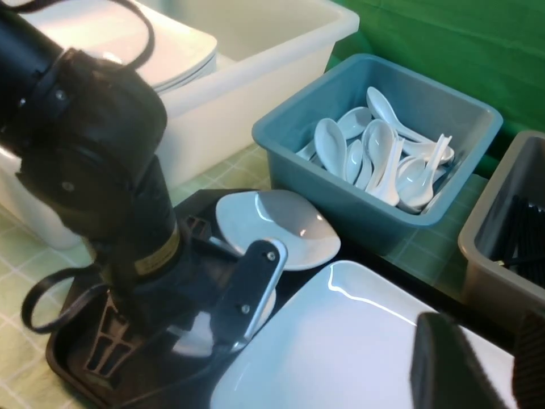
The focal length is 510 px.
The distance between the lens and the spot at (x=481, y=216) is 0.51 m.
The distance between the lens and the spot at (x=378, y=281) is 0.51 m.
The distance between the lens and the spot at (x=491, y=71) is 0.62 m.
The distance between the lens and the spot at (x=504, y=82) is 0.62 m.
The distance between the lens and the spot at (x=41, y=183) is 0.26 m.
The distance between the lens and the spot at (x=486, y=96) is 0.64 m.
